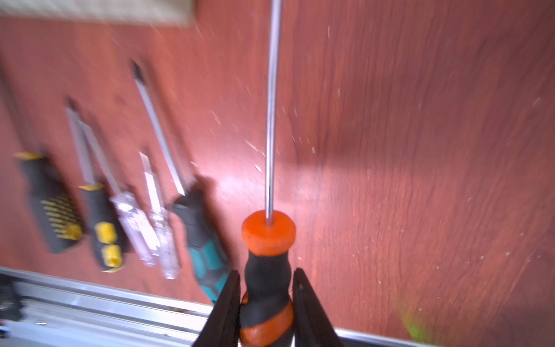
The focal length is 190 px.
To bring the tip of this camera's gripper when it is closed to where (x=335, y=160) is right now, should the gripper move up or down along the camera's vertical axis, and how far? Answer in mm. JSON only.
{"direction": "up", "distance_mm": 59}

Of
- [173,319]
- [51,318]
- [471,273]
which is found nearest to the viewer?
[471,273]

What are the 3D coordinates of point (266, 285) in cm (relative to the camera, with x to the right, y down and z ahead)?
(-0.1, 4.2, 7.6)

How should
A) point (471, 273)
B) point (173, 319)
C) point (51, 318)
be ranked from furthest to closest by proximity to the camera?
point (51, 318) → point (173, 319) → point (471, 273)

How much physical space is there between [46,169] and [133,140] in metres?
0.102

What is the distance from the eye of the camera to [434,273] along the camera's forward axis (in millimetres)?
169

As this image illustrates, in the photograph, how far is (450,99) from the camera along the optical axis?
0.422ft

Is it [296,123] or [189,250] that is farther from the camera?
[189,250]

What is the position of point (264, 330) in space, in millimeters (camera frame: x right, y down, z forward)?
(-2, 54, 70)

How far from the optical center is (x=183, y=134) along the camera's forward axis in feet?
0.526

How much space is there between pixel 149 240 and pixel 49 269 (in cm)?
16.0

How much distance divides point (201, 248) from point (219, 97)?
0.115 m

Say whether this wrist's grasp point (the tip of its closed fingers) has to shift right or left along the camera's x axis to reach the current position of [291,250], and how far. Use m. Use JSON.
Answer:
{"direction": "right", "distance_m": 0.020}

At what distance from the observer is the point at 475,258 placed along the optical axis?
0.160 metres

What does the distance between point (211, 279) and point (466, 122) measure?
0.221 meters

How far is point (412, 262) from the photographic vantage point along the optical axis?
16.9cm

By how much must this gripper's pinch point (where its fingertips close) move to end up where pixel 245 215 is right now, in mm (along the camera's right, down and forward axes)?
(-22, -13, 81)

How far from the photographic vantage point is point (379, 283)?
180 mm

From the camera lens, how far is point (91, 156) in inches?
7.01

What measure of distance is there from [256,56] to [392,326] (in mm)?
262

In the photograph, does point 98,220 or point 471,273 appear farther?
point 98,220

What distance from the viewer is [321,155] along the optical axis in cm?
15.1

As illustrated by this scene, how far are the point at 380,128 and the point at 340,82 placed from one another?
1.66 inches

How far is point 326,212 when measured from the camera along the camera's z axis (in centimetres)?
16.5

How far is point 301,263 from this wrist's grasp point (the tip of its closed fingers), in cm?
9.9

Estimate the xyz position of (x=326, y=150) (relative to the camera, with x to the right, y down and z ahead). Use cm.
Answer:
(4.4, -1.5, 14.9)

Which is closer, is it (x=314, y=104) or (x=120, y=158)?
(x=314, y=104)
